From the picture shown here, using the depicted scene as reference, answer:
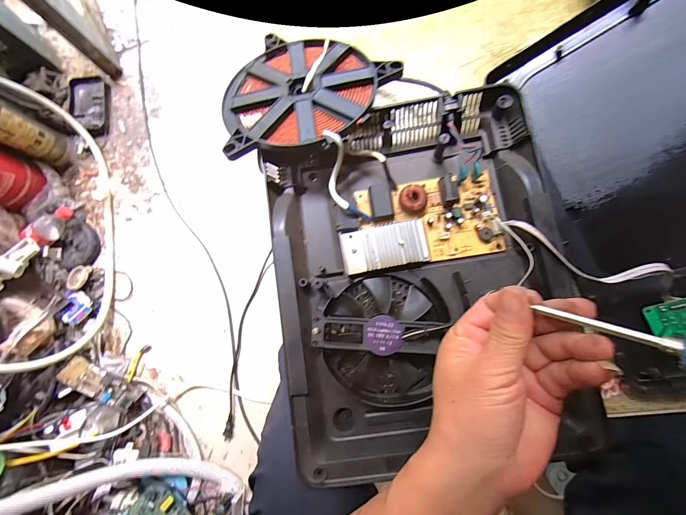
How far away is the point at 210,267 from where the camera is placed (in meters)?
0.84

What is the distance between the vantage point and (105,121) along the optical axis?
0.90 metres

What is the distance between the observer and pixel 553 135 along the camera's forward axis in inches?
13.12

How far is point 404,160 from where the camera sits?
1.177 feet

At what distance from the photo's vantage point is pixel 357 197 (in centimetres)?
34.5

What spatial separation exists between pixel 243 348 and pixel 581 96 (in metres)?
0.81

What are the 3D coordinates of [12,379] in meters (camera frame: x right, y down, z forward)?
(-0.747, 0.277, 0.699)

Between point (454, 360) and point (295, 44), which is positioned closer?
point (454, 360)

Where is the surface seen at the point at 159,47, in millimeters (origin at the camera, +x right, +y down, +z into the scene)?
(-559, -639, 941)

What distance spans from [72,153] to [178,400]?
2.487 ft

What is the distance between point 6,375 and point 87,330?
0.529 feet

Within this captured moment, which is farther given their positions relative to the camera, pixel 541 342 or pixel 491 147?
pixel 491 147

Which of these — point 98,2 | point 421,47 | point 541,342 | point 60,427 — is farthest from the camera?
point 98,2

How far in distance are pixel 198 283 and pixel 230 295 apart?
0.328 feet

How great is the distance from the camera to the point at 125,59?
94.4cm

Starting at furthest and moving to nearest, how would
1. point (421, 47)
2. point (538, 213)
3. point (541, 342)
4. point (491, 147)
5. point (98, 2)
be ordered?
point (98, 2) > point (421, 47) > point (491, 147) > point (538, 213) > point (541, 342)

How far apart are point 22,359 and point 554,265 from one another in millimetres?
1051

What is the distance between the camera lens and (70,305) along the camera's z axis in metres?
0.80

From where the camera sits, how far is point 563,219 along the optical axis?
32.9 centimetres

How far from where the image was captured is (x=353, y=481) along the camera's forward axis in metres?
0.28

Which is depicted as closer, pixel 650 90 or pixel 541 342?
pixel 541 342

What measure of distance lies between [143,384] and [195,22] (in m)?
1.08

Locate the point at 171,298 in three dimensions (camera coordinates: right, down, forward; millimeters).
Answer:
(-470, 114, 846)
